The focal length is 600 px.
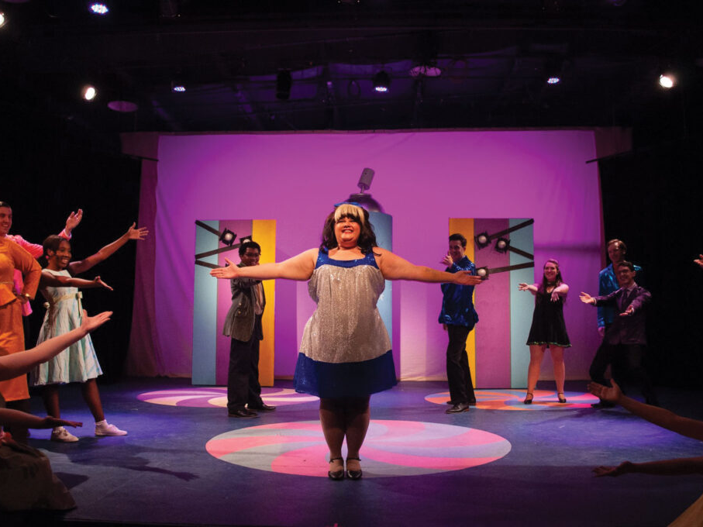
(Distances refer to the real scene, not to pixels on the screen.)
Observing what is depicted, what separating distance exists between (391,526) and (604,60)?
7.52 metres

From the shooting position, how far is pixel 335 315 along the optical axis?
3.33 m

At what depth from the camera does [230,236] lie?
7.87 meters

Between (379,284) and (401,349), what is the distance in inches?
201

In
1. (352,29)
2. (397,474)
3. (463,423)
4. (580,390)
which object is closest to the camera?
(397,474)

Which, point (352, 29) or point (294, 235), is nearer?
point (352, 29)

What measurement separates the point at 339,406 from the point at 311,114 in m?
7.50

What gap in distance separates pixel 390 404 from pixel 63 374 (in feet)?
10.9

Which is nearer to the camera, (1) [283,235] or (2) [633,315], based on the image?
(2) [633,315]

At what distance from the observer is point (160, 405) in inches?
242

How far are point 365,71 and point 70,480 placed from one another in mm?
6846

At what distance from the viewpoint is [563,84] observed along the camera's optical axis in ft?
29.2

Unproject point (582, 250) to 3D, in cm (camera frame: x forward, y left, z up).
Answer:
(853, -331, 18)

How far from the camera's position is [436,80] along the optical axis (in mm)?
8696

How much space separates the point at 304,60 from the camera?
7031 mm

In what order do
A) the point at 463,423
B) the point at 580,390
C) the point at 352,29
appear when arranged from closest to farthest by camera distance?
the point at 463,423 → the point at 352,29 → the point at 580,390

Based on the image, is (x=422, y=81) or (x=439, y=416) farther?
(x=422, y=81)

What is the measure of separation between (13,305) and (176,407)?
2.70 meters

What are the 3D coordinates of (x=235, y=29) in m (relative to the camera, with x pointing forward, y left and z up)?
(6.23, 1.21, 2.44)

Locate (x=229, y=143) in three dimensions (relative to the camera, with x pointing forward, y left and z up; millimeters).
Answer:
(8815, 1806, 1766)

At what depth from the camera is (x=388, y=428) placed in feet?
16.2

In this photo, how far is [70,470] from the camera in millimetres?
3484

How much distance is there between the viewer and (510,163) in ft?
28.4
